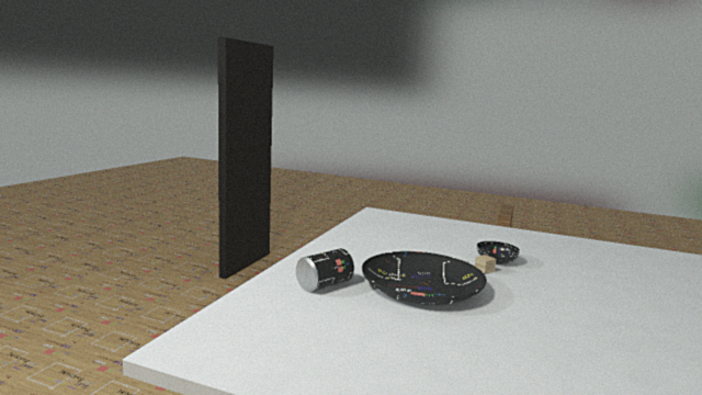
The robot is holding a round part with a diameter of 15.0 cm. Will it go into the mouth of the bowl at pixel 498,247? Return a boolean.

False

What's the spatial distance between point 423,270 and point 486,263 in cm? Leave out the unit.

15.0

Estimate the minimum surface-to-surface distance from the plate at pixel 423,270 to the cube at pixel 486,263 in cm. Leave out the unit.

5.4

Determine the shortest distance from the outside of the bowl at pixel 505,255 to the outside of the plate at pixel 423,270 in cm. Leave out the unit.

10.6

